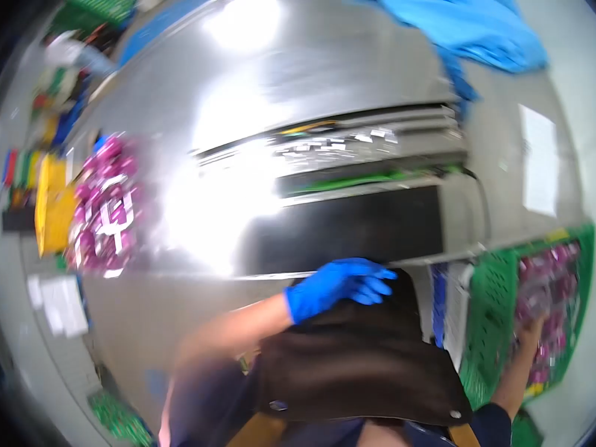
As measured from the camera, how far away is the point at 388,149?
31.2 centimetres

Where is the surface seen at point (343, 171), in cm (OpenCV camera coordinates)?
(7.1, -8.1, 35.1)

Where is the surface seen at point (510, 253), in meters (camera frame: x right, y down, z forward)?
(0.471, 0.072, 0.344)

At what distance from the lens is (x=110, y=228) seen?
61.7 cm

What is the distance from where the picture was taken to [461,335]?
0.631 metres

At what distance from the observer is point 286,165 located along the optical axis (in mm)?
371

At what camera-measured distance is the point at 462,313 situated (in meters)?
0.629

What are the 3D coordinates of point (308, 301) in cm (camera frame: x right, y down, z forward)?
(1.4, 11.2, 31.6)

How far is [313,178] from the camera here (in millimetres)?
372

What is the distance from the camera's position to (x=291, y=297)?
12.41 inches

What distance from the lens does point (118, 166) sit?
0.620 m

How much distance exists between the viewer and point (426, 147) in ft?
0.971
